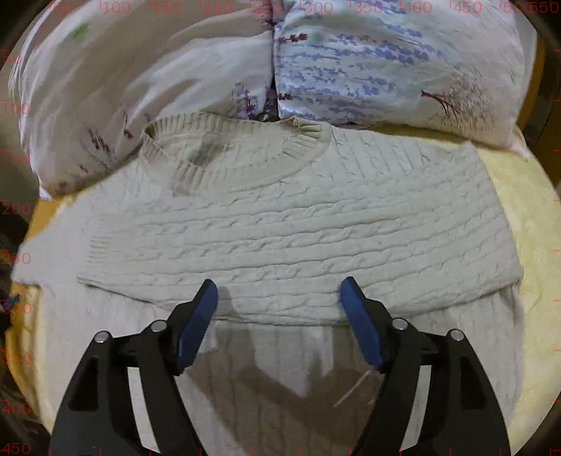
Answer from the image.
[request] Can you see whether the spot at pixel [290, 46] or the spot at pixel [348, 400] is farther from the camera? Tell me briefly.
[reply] That would be the spot at pixel [290, 46].
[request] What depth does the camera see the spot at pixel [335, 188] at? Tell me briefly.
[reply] 6.5 in or so.
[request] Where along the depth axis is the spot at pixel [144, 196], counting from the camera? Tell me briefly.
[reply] About 7.2 in from the camera.
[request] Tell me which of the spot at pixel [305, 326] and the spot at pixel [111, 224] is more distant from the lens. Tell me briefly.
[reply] The spot at pixel [111, 224], it's more distant.
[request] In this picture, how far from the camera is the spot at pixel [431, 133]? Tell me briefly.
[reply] Maybe 8.0 in.
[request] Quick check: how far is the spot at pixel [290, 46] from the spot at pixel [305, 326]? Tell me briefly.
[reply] I get 9.2 in.
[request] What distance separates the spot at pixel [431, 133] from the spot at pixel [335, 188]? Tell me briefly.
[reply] Approximately 6.8 in.
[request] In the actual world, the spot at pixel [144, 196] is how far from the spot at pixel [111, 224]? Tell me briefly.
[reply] Close to 1.9 in.
